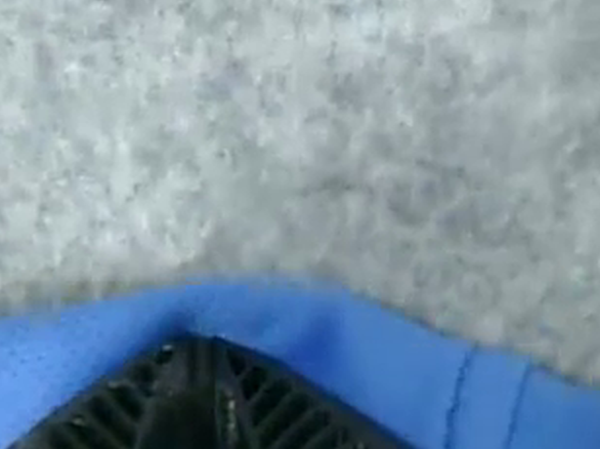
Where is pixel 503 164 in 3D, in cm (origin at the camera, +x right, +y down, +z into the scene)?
(2.5, -0.7, 11.1)

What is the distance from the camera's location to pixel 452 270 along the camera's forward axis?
114 millimetres

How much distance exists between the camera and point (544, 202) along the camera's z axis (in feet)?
0.366

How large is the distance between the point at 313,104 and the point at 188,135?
0.053 feet

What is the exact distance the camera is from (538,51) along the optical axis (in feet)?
0.354

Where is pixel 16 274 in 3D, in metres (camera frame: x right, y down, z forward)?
(-0.038, 0.007, 0.117)

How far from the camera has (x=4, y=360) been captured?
11.3 centimetres

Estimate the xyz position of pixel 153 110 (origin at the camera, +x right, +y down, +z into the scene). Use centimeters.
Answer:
(-1.9, -1.4, 11.2)

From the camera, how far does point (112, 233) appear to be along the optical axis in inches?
4.54

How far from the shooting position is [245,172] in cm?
11.3

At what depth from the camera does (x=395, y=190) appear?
0.112 meters

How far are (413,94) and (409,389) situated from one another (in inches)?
1.47

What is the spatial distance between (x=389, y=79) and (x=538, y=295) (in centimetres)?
3.3

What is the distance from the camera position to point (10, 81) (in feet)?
0.366

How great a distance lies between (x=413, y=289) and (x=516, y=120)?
25mm

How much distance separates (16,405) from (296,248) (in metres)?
0.041

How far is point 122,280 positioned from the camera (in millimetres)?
116

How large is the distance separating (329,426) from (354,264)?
0.83 inches
